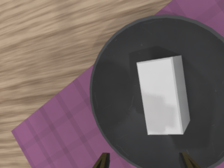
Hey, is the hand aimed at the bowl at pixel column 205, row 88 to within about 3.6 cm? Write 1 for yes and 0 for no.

0

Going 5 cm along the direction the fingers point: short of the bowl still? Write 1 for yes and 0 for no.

1

